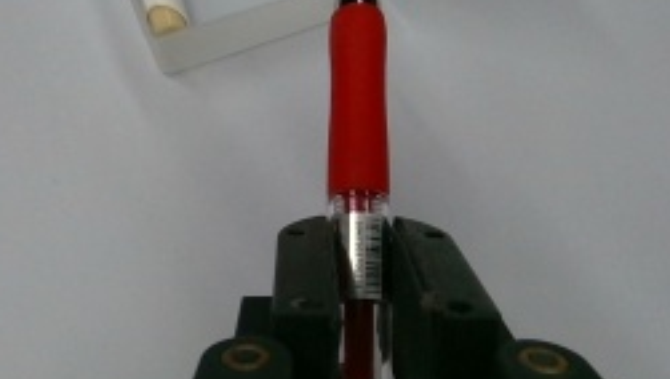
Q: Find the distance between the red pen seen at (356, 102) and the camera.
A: approx. 9.1 cm
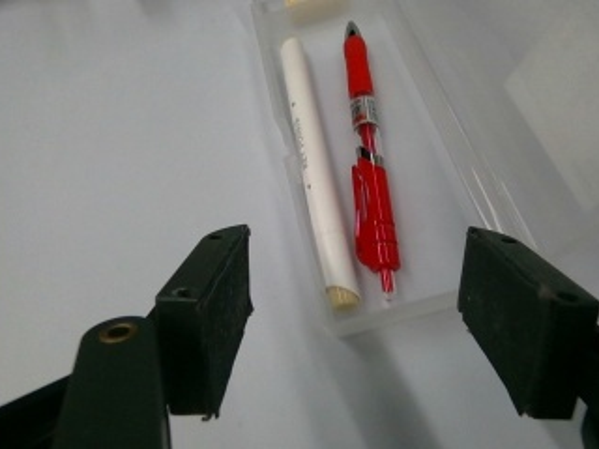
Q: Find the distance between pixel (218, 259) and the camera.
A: approx. 8.3 cm
